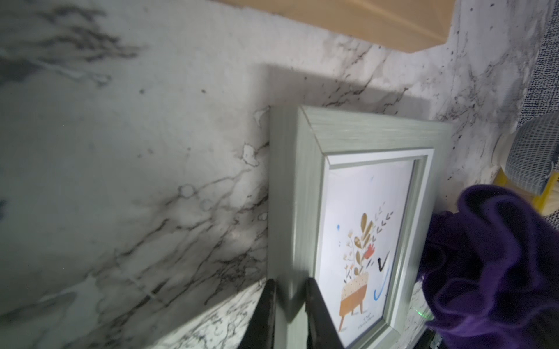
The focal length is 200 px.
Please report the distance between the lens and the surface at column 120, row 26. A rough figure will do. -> 5cm
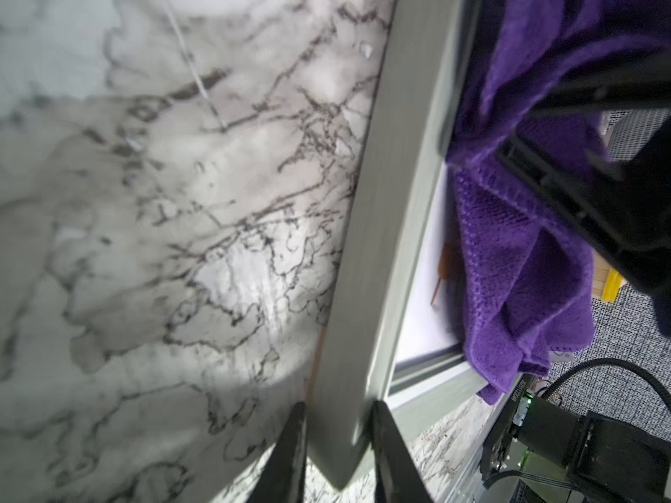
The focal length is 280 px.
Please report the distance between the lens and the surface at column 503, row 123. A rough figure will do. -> 8cm
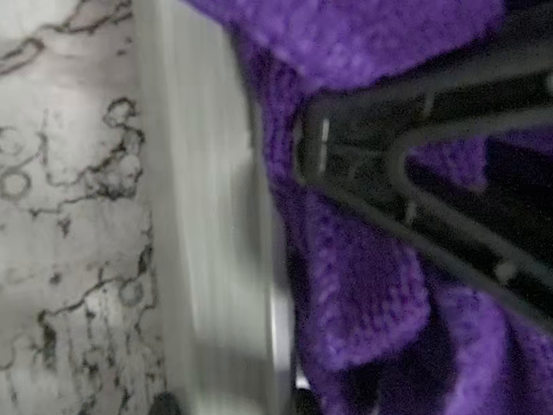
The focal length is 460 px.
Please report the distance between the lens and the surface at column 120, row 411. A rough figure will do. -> 9cm
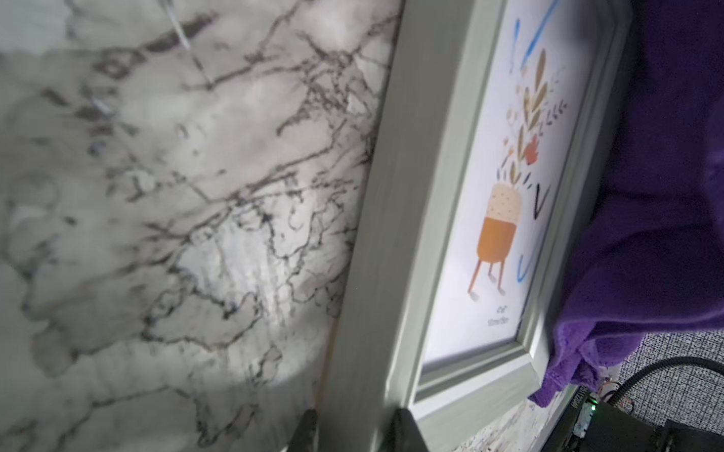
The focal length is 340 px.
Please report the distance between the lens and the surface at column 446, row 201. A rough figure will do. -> 8cm
